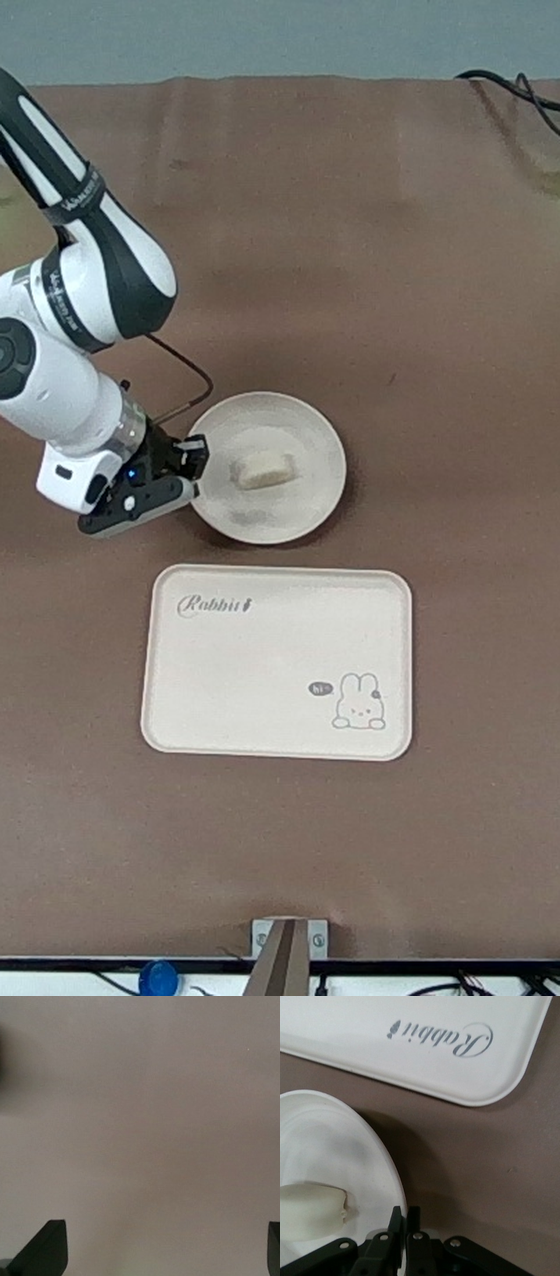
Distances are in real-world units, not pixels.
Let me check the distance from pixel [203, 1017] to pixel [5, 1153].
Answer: 393 millimetres.
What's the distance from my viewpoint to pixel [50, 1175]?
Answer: 606 millimetres.
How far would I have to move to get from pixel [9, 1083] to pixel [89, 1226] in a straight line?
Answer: 277 millimetres.
